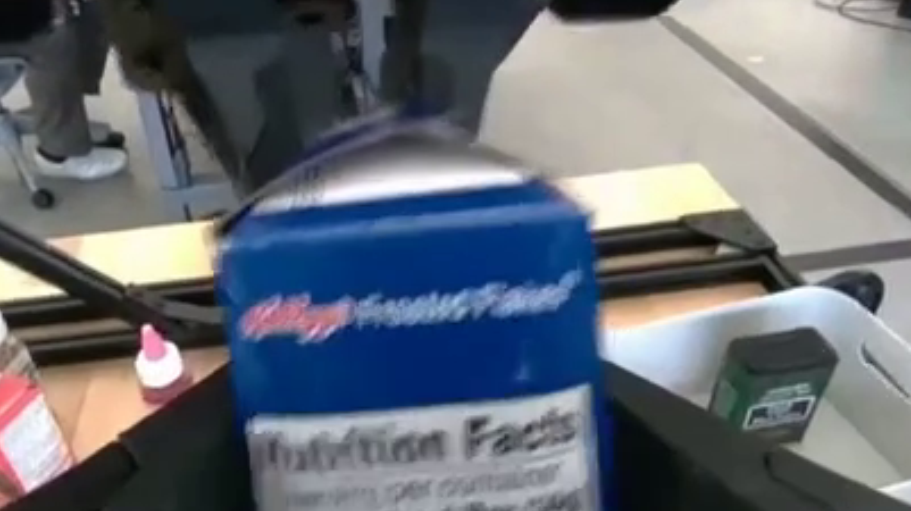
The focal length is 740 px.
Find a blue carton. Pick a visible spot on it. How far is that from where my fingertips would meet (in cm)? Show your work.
Where the fingertips would meet: pixel (426, 381), depth ≈ 10.9 cm
Blue carton: pixel (407, 262), depth ≈ 7.2 cm
Ahead = object depth - fingertip depth = 7.2 - 10.9 = -3.7 cm
Right of the fingertips ≈ -0.5 cm
Down from the fingertips ≈ -1.8 cm
Distance = sqrt(ahead^2 + right^2 + down^2) = sqrt((-3.7)^2 + (-0.5)^2 + (-1.8)^2) = 4.1 cm
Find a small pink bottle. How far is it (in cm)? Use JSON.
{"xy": [155, 362], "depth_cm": 47.6}
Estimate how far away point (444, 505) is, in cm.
7.5
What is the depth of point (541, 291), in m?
0.073
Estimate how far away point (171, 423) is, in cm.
7.9
